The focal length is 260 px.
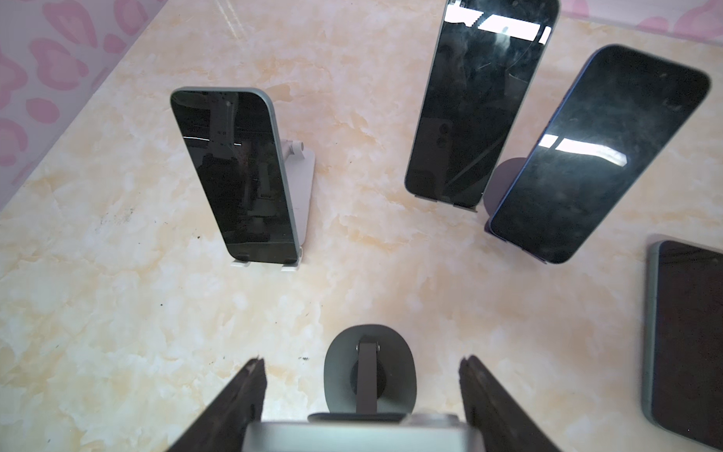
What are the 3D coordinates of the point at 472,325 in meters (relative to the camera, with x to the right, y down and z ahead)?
(0.101, 0.085, 0.240)

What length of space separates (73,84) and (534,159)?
2.137ft

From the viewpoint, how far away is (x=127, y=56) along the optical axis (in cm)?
38.4

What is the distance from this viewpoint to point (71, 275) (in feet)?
0.948

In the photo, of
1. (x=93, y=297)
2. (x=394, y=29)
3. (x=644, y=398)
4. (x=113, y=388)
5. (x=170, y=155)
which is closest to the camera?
(x=644, y=398)

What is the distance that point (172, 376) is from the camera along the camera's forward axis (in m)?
0.250

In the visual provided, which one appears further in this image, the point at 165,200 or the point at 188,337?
the point at 165,200

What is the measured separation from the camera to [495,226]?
23.8 cm

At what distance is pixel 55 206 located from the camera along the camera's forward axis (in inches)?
12.48

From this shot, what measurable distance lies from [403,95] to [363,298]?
0.231 m

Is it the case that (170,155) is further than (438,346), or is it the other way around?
(170,155)

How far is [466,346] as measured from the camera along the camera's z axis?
0.774ft

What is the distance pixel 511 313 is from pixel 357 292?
14.2 cm

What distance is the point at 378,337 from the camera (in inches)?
9.58

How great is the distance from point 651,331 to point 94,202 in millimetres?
585

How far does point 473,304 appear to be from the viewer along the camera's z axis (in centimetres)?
24.5

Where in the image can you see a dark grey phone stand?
(370,366)

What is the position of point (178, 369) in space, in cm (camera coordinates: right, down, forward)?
(-17.7, 13.0, 25.1)
